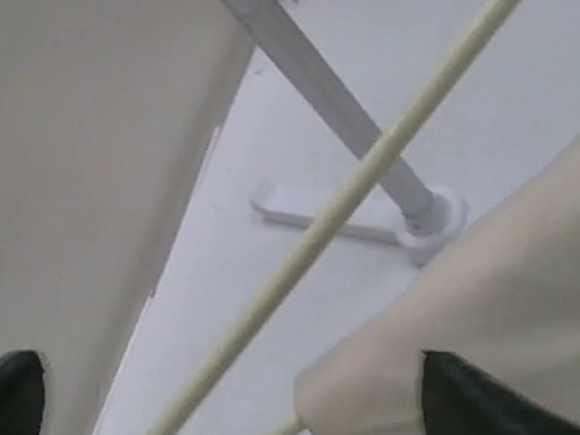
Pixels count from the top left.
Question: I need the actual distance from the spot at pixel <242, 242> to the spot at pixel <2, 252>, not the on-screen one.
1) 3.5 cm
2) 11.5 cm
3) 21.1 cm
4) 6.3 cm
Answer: 3

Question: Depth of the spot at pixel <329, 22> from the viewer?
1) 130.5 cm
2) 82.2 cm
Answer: 2

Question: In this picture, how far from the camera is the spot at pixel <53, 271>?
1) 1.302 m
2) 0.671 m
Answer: 2

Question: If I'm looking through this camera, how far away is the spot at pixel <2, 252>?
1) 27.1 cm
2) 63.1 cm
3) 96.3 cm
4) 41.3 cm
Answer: 2

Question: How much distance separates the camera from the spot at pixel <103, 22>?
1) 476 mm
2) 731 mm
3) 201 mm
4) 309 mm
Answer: 2

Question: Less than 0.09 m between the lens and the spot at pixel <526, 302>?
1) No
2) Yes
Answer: 1

